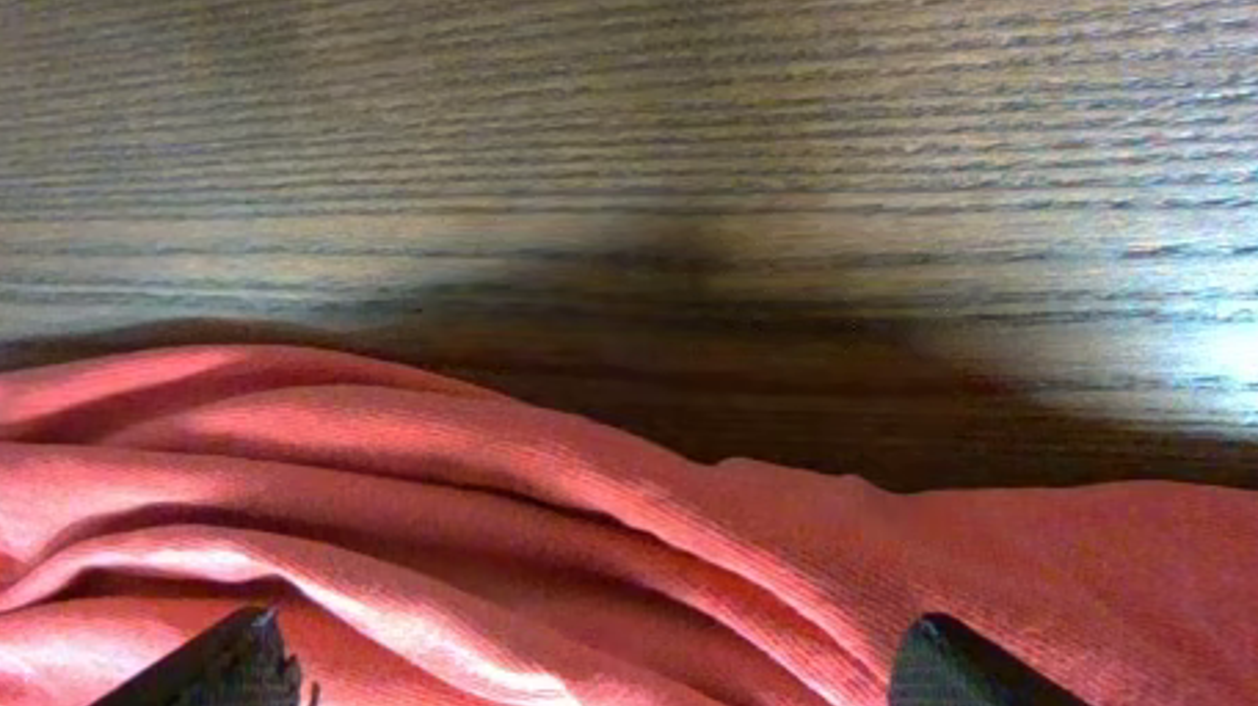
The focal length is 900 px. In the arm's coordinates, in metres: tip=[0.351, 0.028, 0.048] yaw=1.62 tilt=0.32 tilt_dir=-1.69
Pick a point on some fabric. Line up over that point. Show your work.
Fabric: pixel (594, 619)
Going straight down, the gripper lands at: (666, 493)
Gap right in the image ≈ -0.009 m
Gap up in the image ≈ -0.023 m
Image right, in the arm's axes = (cos(yaw), sin(yaw)) = (cos(1.62), sin(1.62)) = (-0.049, 0.999)
Image up, in the arm's axes = (-sin(yaw), cos(yaw)) = (-0.999, -0.049)
Move = gap right · image right + gap up · image up = -0.009 · (-0.049, 0.999) + (-0.023) · (-0.999, -0.049) = (0.023, -0.008) m
Goal = tip + move = (0.351, 0.028) + (0.023, -0.008) = (0.374, 0.020) m
Distance to move = √(0.023² + (-0.008)²) = 0.024 m
Lined up to begin with (within 0.02 m)? 0.024 ≥ 0.02, so no
